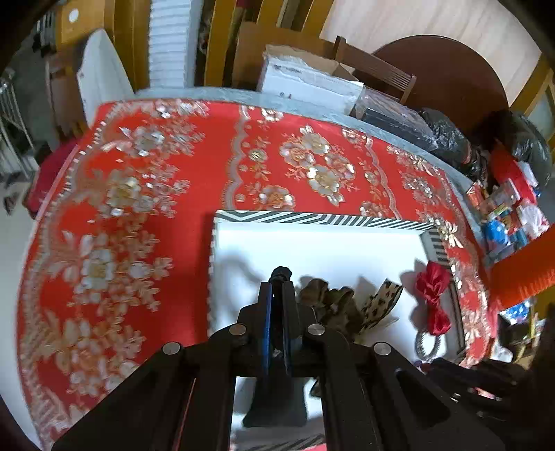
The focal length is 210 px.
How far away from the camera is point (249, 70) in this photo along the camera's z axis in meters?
0.66

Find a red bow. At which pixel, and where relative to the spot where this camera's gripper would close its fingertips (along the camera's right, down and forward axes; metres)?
(434, 295), offset (0.212, 0.050, 0.094)

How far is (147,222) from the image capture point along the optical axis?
0.21 metres

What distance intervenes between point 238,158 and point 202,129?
9.3 cm

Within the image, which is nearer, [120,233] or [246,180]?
[120,233]

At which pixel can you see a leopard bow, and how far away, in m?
[380, 305], 0.196 m

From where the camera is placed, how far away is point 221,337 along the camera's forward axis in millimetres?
75

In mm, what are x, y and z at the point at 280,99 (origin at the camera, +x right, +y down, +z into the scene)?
(6, -301, 414)

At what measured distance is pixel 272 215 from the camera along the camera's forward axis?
21.1 cm

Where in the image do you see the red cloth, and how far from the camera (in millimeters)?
(139, 226), 203 millimeters

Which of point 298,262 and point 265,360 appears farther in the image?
point 298,262

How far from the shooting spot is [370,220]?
0.806 ft

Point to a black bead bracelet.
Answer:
[282,272]

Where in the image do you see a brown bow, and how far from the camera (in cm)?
(330,304), 19.0 cm

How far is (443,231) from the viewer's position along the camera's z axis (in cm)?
34.3

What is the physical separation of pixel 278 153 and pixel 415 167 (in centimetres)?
35.7

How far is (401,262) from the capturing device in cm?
26.8

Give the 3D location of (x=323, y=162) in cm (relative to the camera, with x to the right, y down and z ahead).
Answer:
(7.4, -11.5, 32.8)

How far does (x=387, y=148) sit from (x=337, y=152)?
162 millimetres

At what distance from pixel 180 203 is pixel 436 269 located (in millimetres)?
357

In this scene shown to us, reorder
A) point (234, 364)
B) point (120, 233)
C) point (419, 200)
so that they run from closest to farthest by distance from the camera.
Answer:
point (234, 364) → point (120, 233) → point (419, 200)

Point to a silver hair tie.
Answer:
(427, 343)

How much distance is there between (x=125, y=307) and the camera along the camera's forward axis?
0.16 meters
